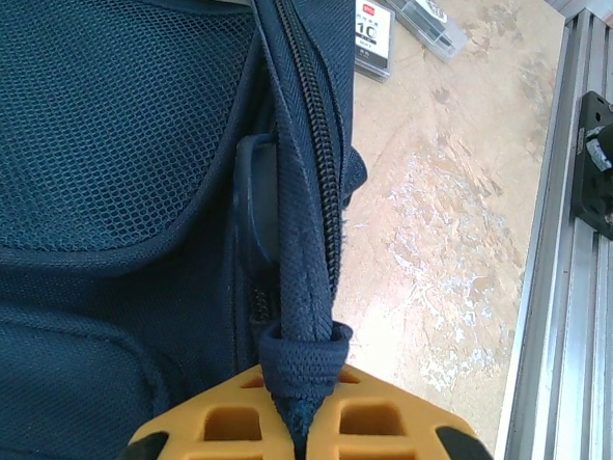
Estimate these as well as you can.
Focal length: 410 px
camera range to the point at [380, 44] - 356 millimetres
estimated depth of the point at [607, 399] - 307 millimetres
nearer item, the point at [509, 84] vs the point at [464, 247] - the point at [464, 247]
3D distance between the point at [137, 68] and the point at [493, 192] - 314 millimetres
